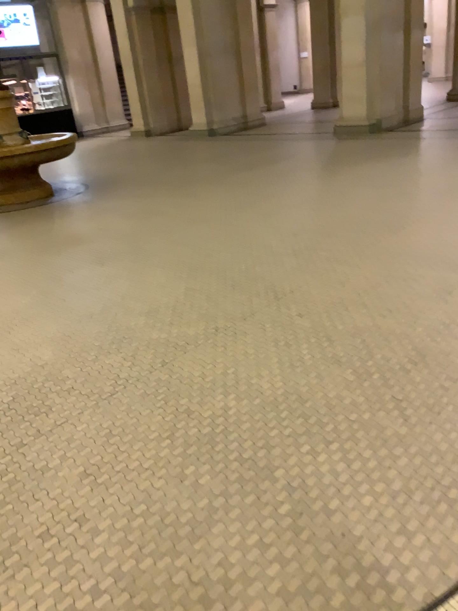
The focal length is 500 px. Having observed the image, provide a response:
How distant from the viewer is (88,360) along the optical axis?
9.07 feet

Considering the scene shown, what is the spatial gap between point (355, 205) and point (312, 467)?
363 centimetres

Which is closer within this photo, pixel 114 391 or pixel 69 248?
pixel 114 391

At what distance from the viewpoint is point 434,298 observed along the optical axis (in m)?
2.94

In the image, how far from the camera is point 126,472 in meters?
1.92

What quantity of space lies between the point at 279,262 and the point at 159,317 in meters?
1.12

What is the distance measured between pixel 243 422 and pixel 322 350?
2.18 feet

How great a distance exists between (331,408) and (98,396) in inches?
43.7

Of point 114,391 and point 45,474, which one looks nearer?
point 45,474

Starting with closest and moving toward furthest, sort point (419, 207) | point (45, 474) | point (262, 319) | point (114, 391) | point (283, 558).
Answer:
point (283, 558) < point (45, 474) < point (114, 391) < point (262, 319) < point (419, 207)

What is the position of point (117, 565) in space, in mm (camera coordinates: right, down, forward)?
(-344, 826, 1557)

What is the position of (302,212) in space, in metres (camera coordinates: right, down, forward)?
(0.74, -0.85, 4.96)

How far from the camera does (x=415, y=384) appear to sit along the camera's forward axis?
221 cm

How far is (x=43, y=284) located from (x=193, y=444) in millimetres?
2481

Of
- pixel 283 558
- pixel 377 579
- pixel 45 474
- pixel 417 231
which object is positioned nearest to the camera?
pixel 377 579

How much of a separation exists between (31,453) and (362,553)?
53.8 inches

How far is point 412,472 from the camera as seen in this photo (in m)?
1.76

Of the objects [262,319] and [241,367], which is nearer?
[241,367]

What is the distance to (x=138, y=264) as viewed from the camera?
163 inches

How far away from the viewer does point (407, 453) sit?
1.84 meters

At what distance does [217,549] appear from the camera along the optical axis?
157 cm

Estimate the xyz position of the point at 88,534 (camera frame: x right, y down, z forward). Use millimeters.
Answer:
(-466, 786, 1677)

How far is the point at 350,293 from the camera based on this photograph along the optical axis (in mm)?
3162
